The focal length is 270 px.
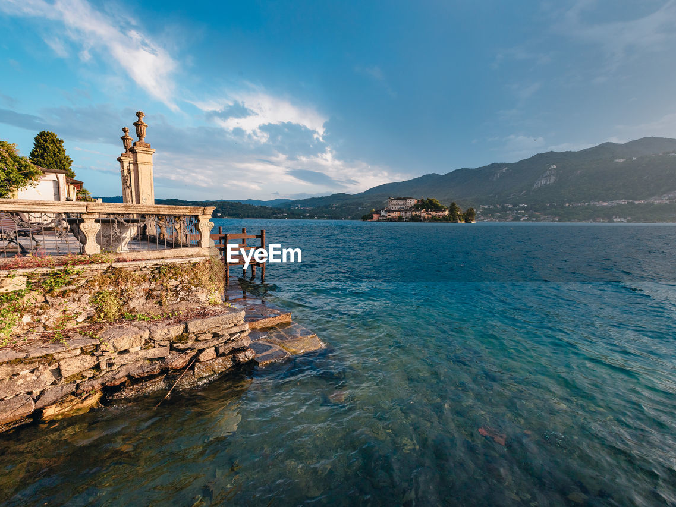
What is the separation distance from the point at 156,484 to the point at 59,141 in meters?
52.7

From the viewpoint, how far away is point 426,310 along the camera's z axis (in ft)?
51.8

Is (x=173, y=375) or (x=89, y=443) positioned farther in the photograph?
(x=173, y=375)

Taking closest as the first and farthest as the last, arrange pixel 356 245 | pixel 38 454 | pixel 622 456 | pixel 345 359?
pixel 38 454
pixel 622 456
pixel 345 359
pixel 356 245

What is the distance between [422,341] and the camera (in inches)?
453

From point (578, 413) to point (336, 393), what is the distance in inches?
252

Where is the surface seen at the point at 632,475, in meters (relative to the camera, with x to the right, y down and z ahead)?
(5.83, 4.43, 5.74)

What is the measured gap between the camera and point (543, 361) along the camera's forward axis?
33.4ft

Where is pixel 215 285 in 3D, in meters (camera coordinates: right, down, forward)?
(-4.34, 1.13, 9.22)

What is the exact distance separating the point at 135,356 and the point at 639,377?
602 inches

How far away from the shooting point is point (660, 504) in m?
5.18

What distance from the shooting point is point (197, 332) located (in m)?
7.52

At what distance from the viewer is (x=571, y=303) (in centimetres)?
1805

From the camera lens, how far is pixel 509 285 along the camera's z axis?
2287cm

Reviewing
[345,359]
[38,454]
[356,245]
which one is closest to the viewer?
[38,454]

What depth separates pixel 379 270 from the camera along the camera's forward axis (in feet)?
93.2

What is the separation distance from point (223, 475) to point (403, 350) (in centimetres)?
728

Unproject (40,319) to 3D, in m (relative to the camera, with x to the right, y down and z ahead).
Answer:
(-7.28, 1.62, 6.14)

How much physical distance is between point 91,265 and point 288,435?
22.4 feet

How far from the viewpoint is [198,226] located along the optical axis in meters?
9.15

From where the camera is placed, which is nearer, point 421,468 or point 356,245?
point 421,468

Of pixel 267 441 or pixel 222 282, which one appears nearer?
pixel 267 441

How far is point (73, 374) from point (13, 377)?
36.0 inches
